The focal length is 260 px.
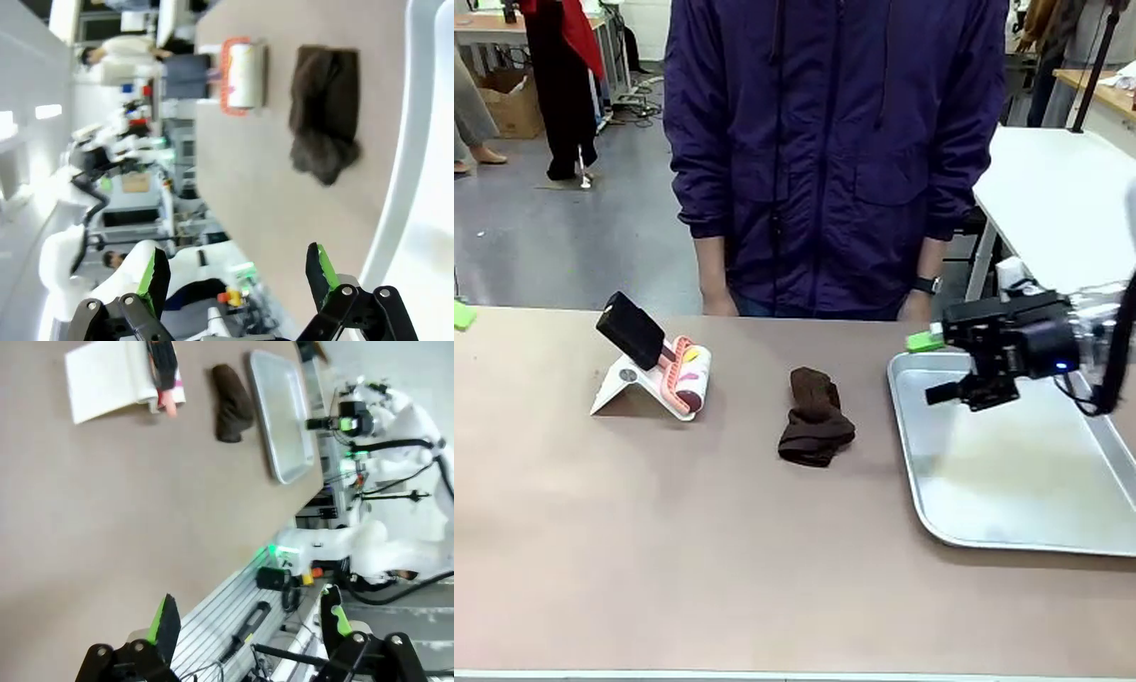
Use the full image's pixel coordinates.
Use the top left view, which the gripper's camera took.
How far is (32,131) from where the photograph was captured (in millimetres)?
2753

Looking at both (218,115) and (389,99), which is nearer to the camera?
(389,99)

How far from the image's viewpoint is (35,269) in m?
2.417

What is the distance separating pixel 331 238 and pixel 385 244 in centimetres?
9.8

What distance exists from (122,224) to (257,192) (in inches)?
228.44

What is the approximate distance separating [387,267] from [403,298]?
0.036 metres

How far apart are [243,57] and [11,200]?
301.9 centimetres

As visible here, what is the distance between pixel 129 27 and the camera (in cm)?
357.7

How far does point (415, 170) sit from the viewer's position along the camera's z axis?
0.564 ft

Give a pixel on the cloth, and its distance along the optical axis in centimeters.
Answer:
[326, 114], 25.3 centimeters

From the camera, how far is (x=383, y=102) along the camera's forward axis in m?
0.205

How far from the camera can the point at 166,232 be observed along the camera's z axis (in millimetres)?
2422

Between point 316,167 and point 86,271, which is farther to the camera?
point 86,271

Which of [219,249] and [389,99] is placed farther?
[219,249]

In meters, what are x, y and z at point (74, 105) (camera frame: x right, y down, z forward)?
(-3.312, -1.511, 4.704)

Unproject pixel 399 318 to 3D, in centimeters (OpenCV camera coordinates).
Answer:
(6.1, 5.1, 6.8)

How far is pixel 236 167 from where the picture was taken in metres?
0.552

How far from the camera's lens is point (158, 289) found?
4.27 inches
